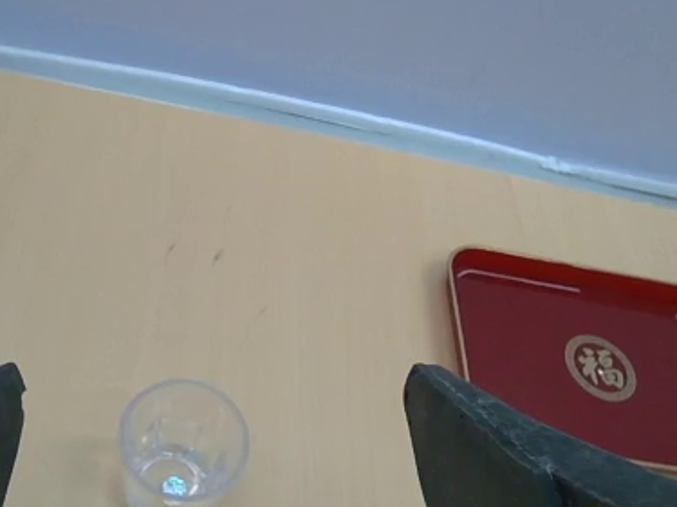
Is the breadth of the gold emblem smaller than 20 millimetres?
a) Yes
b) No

b

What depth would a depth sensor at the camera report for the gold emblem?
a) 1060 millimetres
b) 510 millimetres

b

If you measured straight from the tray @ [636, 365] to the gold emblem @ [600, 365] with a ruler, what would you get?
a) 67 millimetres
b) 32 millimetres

b

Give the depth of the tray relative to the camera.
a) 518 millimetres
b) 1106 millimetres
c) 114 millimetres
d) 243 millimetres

a

